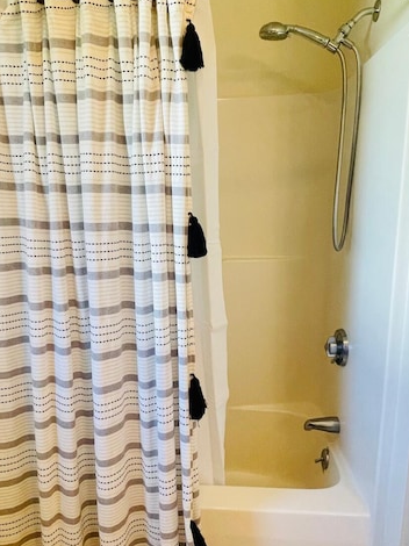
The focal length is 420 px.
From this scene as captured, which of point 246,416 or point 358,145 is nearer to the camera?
point 358,145

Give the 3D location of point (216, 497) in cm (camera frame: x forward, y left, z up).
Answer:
(139, -4, -75)

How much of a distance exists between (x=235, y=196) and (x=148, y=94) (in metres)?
1.03

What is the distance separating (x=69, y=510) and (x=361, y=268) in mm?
1267

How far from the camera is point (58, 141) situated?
3.77 feet

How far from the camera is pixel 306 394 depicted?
7.27 ft

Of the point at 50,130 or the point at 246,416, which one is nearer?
the point at 50,130

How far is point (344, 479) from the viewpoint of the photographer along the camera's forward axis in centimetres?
153

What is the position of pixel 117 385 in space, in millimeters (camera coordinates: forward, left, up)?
(1221, 257, -331)

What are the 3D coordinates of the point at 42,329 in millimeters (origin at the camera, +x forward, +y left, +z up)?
(1190, 469, -163)

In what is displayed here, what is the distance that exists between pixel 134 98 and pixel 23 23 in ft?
1.15

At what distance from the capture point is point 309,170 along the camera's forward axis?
2047 mm

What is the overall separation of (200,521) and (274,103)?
1.74 meters

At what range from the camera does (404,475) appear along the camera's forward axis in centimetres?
121

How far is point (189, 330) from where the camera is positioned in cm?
119

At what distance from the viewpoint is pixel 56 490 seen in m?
1.27

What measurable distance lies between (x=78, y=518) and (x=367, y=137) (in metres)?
1.59

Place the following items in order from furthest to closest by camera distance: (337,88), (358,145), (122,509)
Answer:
(337,88), (358,145), (122,509)

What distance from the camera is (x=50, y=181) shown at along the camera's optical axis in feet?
3.77

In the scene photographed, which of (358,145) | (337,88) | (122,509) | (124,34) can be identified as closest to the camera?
(124,34)

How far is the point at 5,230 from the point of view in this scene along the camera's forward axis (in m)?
1.19

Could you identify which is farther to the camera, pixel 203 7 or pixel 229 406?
pixel 229 406

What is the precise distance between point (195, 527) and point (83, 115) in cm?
122
